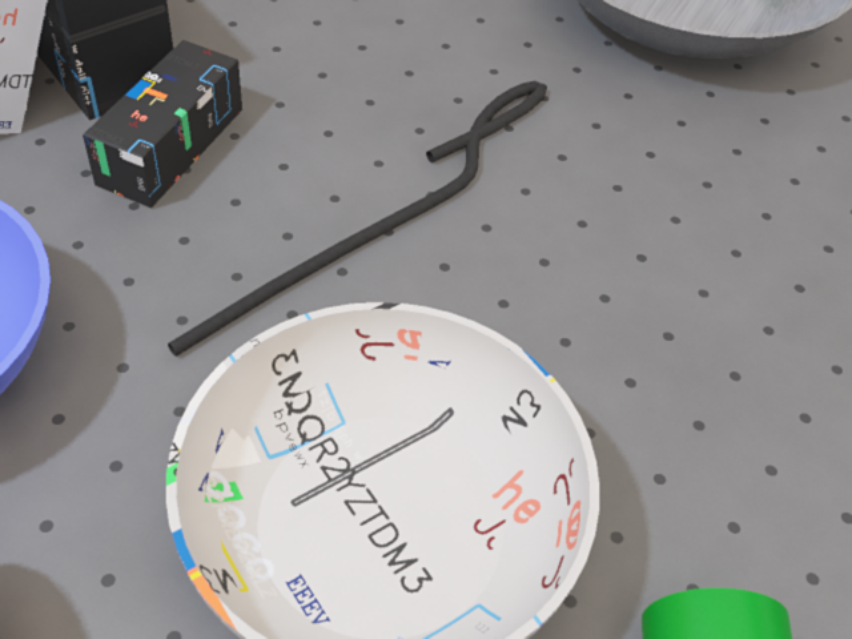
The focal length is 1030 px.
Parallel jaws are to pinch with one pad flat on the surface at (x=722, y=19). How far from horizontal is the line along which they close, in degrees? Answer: 90
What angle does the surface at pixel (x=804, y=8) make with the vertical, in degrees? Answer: 48
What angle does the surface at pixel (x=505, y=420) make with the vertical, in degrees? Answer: 41
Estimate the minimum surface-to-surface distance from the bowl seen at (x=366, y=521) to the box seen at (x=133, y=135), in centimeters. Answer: 10.5
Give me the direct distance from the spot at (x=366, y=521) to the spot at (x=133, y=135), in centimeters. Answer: 18.2
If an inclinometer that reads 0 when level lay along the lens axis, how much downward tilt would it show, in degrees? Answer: 51
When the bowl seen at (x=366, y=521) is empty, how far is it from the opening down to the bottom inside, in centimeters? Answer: 3.3
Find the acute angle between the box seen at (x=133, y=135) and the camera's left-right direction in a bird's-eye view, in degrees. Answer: 65
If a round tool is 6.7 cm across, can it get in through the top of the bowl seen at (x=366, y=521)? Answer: Yes.
